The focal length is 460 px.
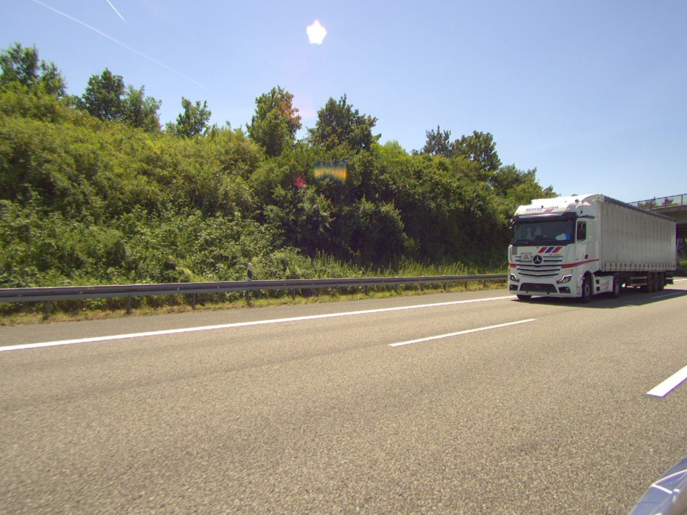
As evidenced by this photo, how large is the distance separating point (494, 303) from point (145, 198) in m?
14.2

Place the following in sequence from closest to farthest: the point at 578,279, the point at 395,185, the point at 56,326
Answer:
the point at 56,326 < the point at 578,279 < the point at 395,185

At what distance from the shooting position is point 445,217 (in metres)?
31.9

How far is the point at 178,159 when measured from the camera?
837 inches

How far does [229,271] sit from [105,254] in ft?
15.0

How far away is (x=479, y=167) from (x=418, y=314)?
3687 cm

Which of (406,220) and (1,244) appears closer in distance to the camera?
(1,244)

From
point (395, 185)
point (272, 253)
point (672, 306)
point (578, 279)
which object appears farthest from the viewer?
point (395, 185)

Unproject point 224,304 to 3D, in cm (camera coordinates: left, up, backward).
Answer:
(375, -143, -1401)

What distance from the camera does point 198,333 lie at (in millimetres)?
8714

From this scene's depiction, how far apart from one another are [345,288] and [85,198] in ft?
37.0

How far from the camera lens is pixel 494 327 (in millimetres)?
10350

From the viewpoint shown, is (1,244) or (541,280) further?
(541,280)

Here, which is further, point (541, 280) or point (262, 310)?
point (541, 280)

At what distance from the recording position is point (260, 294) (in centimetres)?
1685

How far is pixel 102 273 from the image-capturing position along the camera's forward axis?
558 inches

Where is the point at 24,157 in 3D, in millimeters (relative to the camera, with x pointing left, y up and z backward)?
(11710, 3555, -15755)

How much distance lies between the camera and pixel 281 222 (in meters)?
21.0

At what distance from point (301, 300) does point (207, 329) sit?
23.6 ft

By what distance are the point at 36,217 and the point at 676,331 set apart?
1721cm

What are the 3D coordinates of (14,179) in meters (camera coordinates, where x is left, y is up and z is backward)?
(11.79, 2.68, -15.32)

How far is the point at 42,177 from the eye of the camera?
53.2 feet

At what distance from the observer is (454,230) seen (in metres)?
32.8
